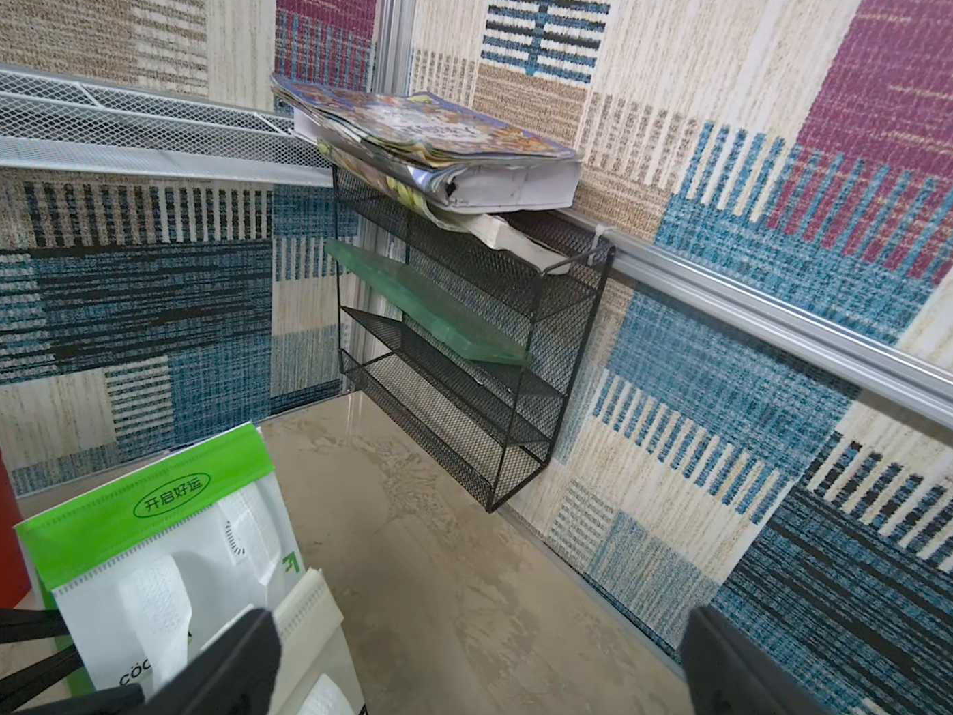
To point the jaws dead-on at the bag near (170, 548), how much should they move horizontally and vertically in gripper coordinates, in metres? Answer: left: 0.169, down: 0.100
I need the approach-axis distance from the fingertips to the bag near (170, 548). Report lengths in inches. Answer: 4.7
